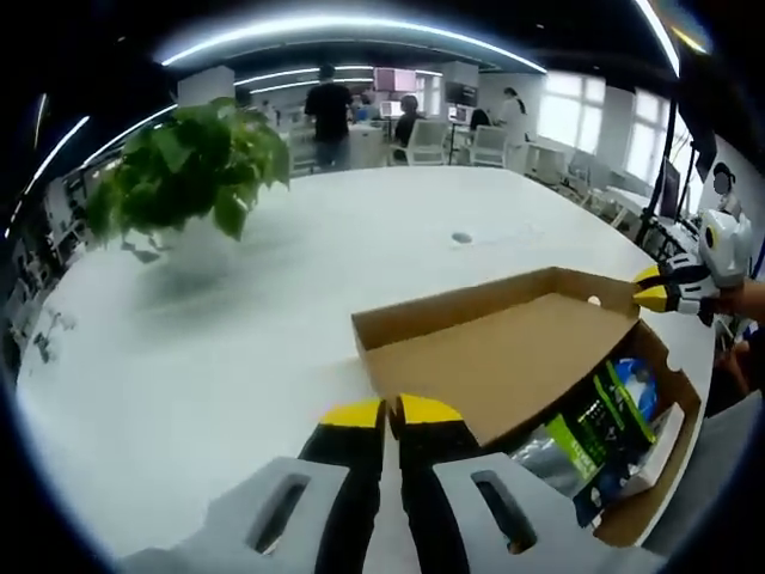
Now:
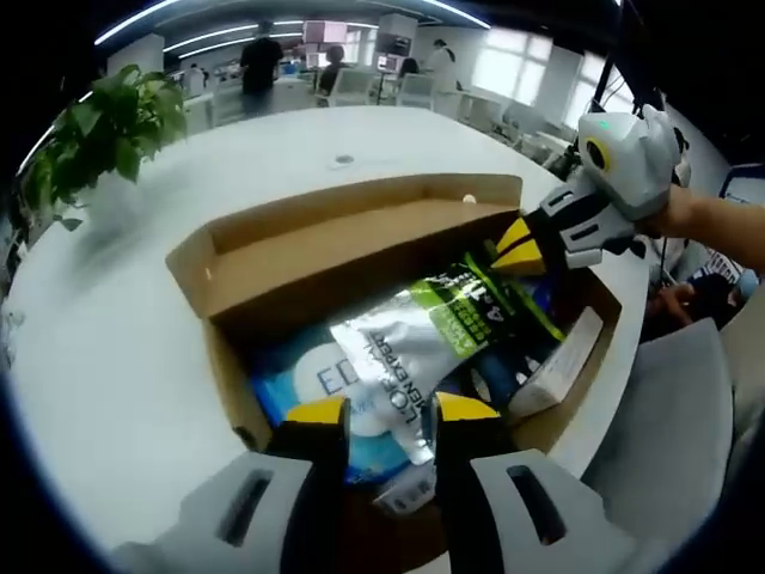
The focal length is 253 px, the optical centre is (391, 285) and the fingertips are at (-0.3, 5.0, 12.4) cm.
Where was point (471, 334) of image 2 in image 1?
[594, 459]
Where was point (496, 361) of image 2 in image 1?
[608, 475]
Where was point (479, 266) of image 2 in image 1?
[603, 387]
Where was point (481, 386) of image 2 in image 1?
[596, 497]
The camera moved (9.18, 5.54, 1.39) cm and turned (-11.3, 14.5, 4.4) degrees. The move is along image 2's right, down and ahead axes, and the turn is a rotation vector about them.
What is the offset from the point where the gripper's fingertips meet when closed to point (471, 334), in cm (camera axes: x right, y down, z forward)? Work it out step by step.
In image 1: (594, 459)
Lens distortion: too large to triangulate
Depth ≈ 17.2 cm
Right of the camera ≈ 5.7 cm
Down from the camera ≈ 3.5 cm
Offset = (right, down, depth) − fingertips = (5.7, 3.5, 17.2) − (-0.3, 5.0, 12.4) = (6.0, -1.5, 4.8) cm
Is that point where the fingertips would close? no
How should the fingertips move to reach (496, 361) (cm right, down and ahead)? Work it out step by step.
In image 1: (608, 475)
Lens distortion: too large to triangulate
Depth ≈ 16.3 cm
Right of the camera ≈ 7.5 cm
Down from the camera ≈ 5.4 cm
Offset = (right, down, depth) − fingertips = (7.5, 5.4, 16.3) − (-0.3, 5.0, 12.4) = (7.8, 0.4, 3.9) cm
Is that point where the fingertips would close? no
